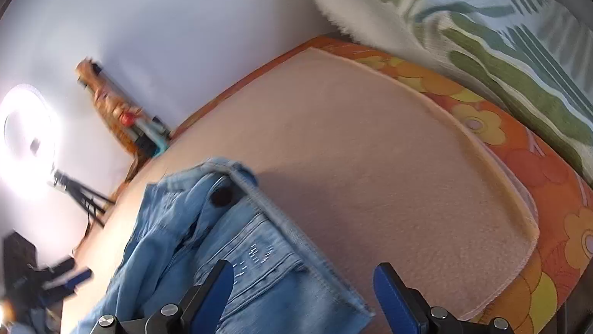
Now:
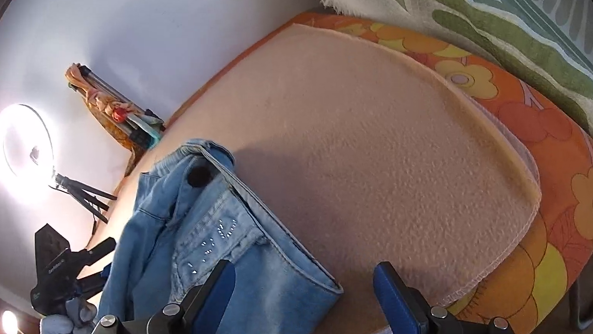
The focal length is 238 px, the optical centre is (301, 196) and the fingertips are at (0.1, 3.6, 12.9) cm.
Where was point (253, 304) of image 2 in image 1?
[288, 327]
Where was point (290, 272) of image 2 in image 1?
[330, 298]
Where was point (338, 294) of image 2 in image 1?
[370, 317]
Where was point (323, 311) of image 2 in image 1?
[356, 332]
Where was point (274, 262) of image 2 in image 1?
[312, 289]
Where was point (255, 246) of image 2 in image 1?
[292, 272]
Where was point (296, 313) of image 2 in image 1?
out of view
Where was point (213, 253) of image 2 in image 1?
[245, 276]
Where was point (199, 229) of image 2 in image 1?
[228, 251]
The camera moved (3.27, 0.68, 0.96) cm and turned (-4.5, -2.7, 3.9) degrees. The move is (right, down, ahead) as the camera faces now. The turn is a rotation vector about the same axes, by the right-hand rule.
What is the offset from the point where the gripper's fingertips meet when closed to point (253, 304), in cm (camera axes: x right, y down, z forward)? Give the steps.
Match in image 1: (288, 327)
Lens distortion: too large to triangulate
Estimated depth ≈ 13.0 cm
Right of the camera ≈ -2.9 cm
Down from the camera ≈ 6.5 cm
Offset = (right, down, depth) - fingertips = (-2.9, 6.5, 13.0) - (0.1, 3.6, 12.9) = (-3.0, 2.9, 0.1) cm
Would closing now pinch that exact spot? no
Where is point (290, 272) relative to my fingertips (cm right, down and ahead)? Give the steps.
Match in image 1: (330, 298)
Lens distortion: small
Without the rotation = (330, 298) rotated by (4.5, 2.7, -3.9) degrees = (347, 275)
Shift in x = 347 - 290 = 57 px
Pixels from centre = 347 - 301 = 46 px
Depth = (focal length × move right - pixels from centre × move ahead) / shift = (238 × 3.27 - 46 × 0.96) / 57 = (778.26 - 44.16) / 57 = 734.1 / 57 = 12.9 cm
Right of the camera ≈ -0.6 cm
Down from the camera ≈ 4.3 cm
Offset = (right, down, depth) - fingertips = (-0.6, 4.3, 12.9) - (0.1, 3.6, 12.9) = (-0.7, 0.7, 0.0) cm
Would closing now pinch that exact spot? yes
